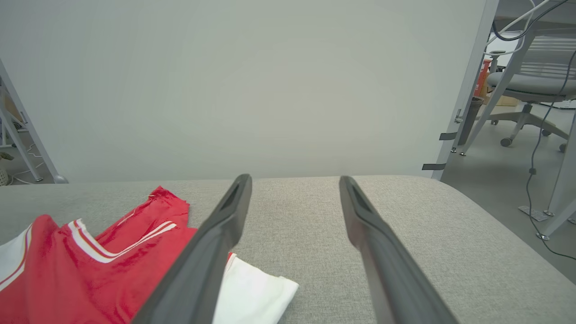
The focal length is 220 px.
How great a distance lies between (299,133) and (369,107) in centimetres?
18.6

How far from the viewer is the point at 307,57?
49.9 cm

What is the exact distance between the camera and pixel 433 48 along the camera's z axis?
18.71 inches

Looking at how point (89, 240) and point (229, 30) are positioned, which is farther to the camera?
point (229, 30)

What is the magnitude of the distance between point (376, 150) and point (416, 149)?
0.106 m

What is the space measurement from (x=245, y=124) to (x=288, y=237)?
37.6 centimetres

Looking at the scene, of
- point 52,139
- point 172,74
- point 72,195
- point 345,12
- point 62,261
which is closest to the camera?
point 62,261

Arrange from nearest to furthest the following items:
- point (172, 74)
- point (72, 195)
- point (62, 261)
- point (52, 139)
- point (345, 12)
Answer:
point (62, 261), point (72, 195), point (345, 12), point (172, 74), point (52, 139)

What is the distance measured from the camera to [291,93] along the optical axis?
54.0cm

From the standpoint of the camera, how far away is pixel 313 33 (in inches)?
18.71

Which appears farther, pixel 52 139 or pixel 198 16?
pixel 52 139

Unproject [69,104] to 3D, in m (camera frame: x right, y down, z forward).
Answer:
(-0.591, -0.153, 0.577)

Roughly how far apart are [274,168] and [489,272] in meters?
0.490

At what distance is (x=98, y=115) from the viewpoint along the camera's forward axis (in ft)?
1.936

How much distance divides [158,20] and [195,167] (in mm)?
371

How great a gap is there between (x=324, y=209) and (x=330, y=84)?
32.3 cm

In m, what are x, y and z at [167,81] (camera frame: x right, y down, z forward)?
(-0.295, -0.196, 0.540)

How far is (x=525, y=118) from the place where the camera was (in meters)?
1.502

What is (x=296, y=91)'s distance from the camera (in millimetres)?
537

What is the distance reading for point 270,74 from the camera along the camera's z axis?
1.712 ft

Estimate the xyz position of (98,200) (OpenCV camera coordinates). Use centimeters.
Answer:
(-31.4, 6.6, 35.9)

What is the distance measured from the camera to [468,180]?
1.193m
